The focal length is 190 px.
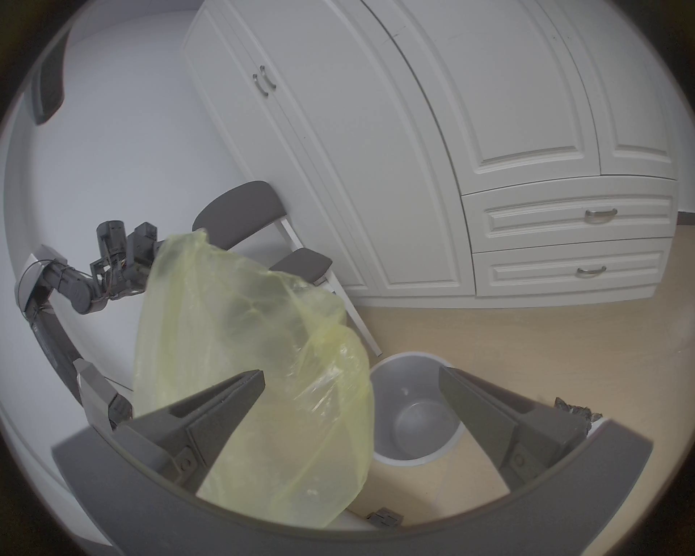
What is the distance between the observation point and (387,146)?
42.7cm

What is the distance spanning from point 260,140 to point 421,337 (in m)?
0.98

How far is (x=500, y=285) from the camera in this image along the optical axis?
1.688 feet

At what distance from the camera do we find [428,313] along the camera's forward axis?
0.74 m

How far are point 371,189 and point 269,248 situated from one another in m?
0.72

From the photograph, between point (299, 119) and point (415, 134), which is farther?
point (299, 119)

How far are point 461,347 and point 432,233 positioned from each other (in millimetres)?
391

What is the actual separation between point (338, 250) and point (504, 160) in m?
0.64

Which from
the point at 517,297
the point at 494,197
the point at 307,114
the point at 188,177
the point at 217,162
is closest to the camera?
the point at 494,197

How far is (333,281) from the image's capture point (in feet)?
1.74

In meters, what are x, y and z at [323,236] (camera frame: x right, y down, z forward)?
(-0.102, -0.177, 0.773)

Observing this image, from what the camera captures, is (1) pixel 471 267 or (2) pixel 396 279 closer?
(1) pixel 471 267

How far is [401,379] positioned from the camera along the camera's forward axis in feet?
1.37

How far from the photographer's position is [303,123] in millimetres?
475

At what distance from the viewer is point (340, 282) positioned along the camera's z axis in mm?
926

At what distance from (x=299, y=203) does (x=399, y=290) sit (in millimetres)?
543

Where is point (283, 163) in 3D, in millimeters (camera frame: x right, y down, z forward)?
(-238, -430, 610)

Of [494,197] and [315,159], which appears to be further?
[315,159]

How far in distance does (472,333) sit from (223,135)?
1.32m

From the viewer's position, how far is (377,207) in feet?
1.87

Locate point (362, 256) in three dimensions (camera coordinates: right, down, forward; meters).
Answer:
(0.058, -0.090, 0.743)

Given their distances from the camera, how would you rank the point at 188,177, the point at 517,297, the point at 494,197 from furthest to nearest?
the point at 188,177
the point at 517,297
the point at 494,197

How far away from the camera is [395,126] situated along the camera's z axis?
1.258 ft
